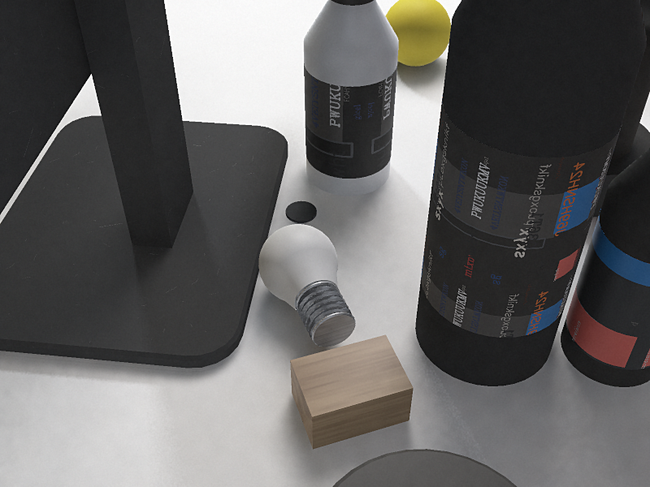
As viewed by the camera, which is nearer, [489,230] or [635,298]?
[489,230]

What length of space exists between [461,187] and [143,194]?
0.197 m

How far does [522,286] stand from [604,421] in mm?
95

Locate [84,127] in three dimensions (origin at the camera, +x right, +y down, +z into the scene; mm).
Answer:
(-176, -85, 564)

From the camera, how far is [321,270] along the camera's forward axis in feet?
1.371

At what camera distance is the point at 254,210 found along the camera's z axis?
1.626ft

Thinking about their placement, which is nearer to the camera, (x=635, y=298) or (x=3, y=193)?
(x=3, y=193)

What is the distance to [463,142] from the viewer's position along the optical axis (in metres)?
0.319

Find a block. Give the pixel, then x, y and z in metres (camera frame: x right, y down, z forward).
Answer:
[350,390], at (0.012, 0.071, 0.371)

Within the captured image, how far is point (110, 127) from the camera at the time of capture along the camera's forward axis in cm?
41.3

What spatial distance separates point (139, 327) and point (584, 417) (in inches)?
9.47

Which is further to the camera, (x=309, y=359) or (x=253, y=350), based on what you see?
(x=253, y=350)

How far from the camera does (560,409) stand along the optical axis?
1.298 ft

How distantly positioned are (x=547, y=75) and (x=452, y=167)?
6.5 centimetres

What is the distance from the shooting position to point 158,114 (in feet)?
1.387

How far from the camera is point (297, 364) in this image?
38.2cm

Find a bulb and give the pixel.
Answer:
(307, 281)

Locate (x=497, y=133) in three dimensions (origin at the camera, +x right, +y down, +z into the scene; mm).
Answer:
(68, -43, 303)

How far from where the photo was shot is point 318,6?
0.728 metres
